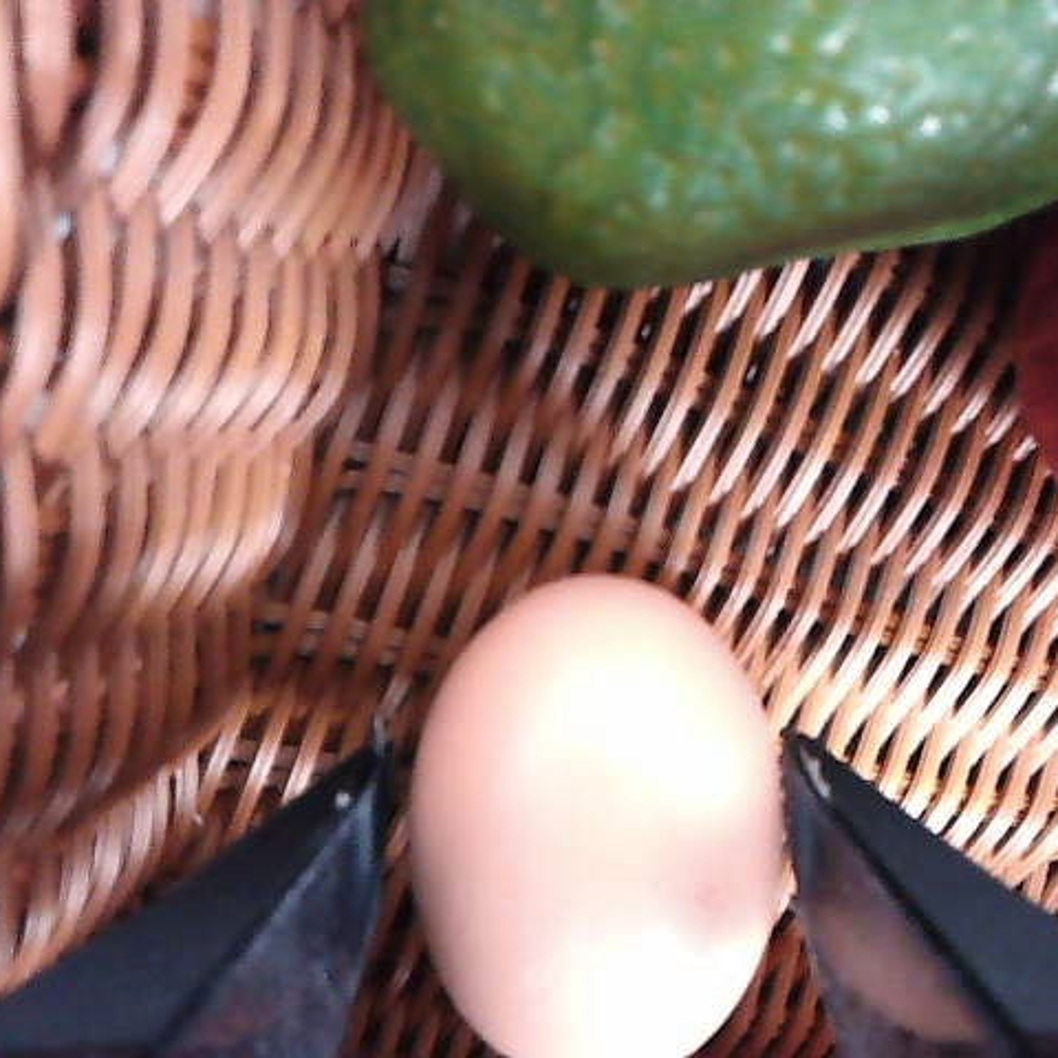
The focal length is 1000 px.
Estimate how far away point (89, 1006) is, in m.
0.072
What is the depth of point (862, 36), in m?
0.072
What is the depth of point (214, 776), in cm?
13.2
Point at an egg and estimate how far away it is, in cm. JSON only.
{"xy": [594, 818], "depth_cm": 10.3}
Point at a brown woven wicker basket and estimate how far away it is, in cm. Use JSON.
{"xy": [594, 463], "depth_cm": 13.2}
